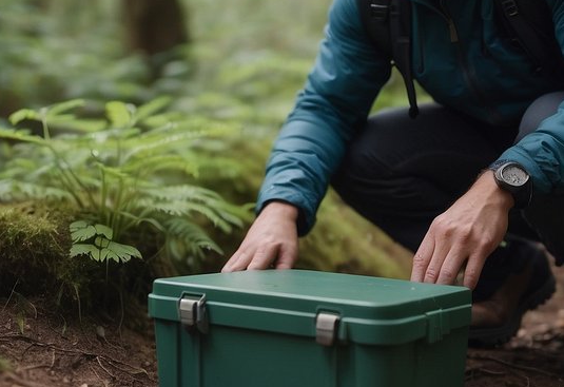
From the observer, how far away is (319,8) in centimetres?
1384

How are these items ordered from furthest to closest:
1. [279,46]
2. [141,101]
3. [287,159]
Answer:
[279,46] > [141,101] > [287,159]

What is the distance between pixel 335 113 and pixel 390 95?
173 inches

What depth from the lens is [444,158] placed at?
11.4ft

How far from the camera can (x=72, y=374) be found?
290cm

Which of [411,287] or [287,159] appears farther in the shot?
[287,159]

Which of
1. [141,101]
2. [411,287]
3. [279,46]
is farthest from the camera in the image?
[279,46]

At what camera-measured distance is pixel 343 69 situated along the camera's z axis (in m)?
3.51

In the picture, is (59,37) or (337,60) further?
(59,37)

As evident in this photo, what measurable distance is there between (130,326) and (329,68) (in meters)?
1.35

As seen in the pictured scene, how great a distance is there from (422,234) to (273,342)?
4.16ft

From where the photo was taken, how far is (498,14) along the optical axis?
3083mm

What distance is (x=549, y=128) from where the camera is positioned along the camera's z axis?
2.68 m

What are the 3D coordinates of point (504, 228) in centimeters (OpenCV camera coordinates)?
(73, 11, 269)

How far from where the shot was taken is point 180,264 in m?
3.62

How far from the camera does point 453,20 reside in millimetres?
3149

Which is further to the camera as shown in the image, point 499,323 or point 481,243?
point 499,323

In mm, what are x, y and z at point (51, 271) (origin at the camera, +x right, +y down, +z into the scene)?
(-867, 288, 3206)

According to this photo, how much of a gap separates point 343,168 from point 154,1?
16.2 feet

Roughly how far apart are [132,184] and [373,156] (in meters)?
1.02

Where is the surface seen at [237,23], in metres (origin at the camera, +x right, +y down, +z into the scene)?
(-0.58, -2.24, 10.76)

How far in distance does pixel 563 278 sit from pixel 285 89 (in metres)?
3.37

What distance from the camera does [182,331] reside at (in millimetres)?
2746
